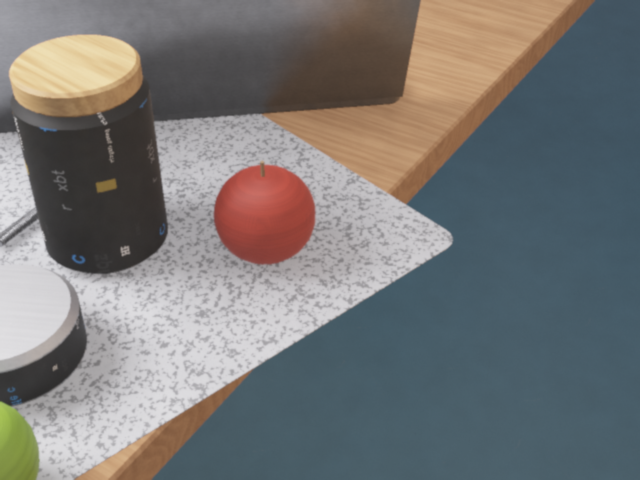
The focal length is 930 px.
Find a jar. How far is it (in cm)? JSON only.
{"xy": [90, 152], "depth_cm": 51.3}
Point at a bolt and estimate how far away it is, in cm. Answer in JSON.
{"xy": [18, 226], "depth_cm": 59.9}
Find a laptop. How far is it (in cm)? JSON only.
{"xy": [233, 50], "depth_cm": 65.9}
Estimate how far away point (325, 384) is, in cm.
139.7
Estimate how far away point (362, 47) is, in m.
0.674
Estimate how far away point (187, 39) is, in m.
0.643
